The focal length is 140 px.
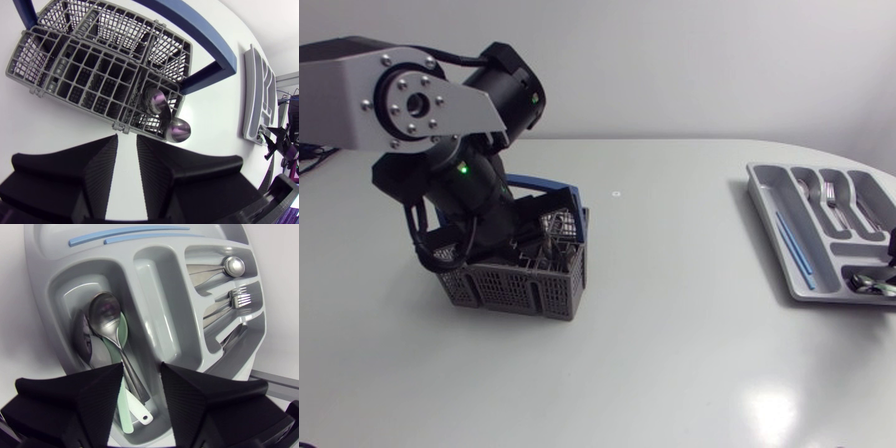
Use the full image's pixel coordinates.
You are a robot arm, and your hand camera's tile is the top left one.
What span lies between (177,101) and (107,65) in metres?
0.095

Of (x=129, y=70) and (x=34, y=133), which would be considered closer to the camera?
(x=129, y=70)

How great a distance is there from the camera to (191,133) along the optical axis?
32.4 centimetres

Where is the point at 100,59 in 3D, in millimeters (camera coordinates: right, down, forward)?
(-53, -57, 141)

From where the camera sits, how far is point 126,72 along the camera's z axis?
0.502 feet

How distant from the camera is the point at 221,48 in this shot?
0.262 feet

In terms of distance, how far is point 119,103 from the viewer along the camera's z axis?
0.146 m

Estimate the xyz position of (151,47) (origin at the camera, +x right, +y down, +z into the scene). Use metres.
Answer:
(0.005, -0.080, 0.164)

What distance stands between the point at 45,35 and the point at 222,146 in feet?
1.527

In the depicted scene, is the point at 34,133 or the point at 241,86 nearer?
the point at 34,133

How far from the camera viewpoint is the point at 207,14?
0.387 m

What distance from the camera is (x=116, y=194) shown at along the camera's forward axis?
0.256 m

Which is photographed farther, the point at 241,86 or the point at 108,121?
the point at 241,86

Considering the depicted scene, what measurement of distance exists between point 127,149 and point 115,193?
10.4cm

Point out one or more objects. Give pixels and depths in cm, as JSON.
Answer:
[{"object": "blue handle", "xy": [195, 28], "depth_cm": 6.8}]

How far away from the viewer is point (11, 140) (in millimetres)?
176

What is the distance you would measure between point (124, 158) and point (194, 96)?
0.214m

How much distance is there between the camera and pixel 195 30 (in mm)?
69
